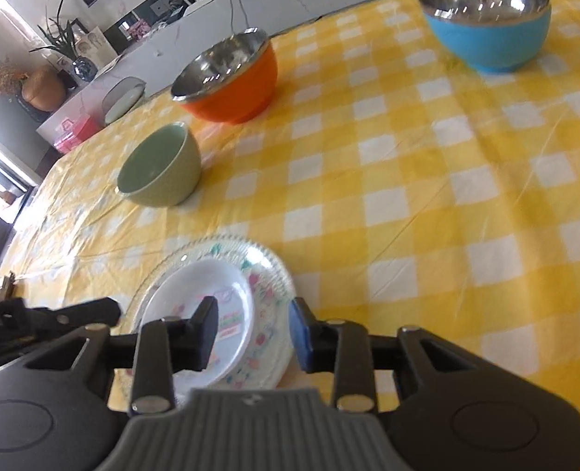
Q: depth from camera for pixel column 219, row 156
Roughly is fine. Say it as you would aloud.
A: fourteen inches
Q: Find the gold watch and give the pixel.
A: not found
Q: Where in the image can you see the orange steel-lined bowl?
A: column 229, row 80
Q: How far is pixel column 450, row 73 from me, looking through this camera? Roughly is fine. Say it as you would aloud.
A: eleven inches
